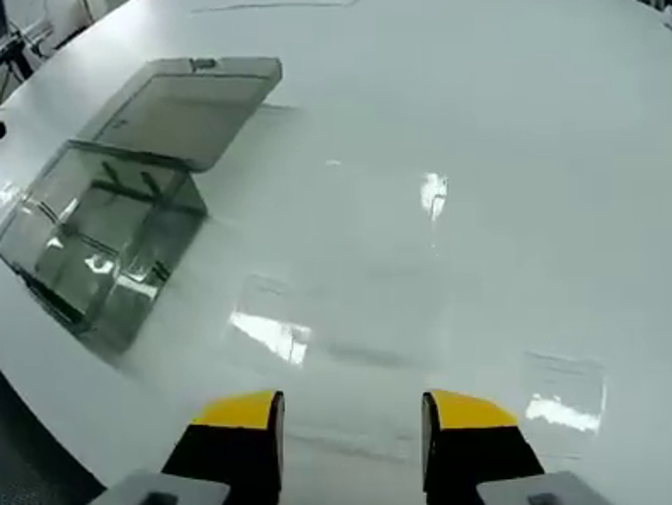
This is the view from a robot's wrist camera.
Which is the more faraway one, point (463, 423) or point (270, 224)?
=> point (270, 224)
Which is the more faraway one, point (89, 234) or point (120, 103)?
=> point (120, 103)
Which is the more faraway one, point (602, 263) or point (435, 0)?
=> point (435, 0)
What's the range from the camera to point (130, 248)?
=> 16.7 cm
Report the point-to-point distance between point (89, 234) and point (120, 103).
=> 13.1 cm
